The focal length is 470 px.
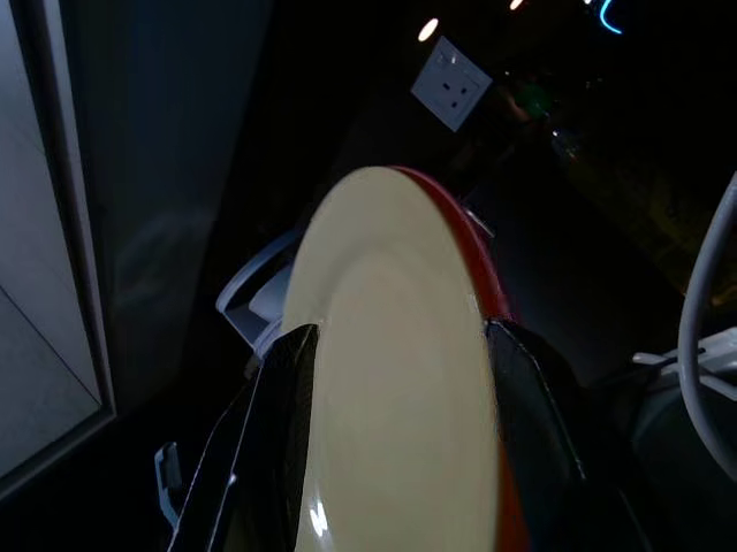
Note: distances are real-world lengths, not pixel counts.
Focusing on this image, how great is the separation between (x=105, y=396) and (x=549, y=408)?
1.19 metres

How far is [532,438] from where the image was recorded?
80 mm

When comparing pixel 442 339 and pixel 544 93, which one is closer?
pixel 442 339

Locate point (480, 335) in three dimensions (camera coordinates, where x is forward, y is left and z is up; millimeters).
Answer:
(113, -28, -17)

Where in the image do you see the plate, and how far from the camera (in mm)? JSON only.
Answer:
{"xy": [393, 345], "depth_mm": 194}

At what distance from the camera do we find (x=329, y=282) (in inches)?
9.90

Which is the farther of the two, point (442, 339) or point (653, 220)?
point (653, 220)

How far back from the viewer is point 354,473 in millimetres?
205

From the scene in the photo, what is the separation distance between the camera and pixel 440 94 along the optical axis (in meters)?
0.59

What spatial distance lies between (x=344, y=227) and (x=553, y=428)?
0.546 feet

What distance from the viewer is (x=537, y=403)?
0.264 ft

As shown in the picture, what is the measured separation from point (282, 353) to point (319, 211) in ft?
0.54

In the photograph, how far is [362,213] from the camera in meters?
0.21

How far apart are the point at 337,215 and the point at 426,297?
78 mm

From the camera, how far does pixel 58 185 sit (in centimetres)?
54.4

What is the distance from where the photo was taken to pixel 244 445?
0.226ft

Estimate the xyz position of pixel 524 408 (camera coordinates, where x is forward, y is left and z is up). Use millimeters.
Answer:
(85, -29, -26)

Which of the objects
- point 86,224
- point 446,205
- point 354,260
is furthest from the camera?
point 86,224
